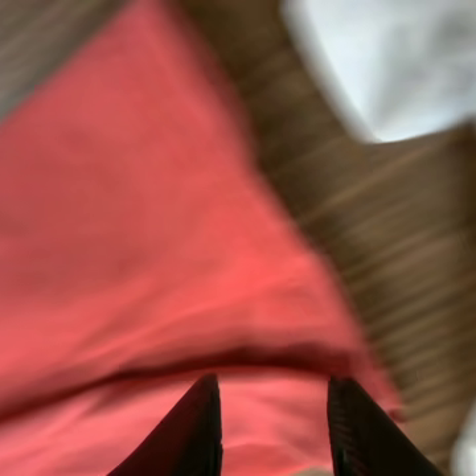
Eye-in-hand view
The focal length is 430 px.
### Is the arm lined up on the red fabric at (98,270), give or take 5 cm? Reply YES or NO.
NO

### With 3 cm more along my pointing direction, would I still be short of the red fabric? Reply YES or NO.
YES

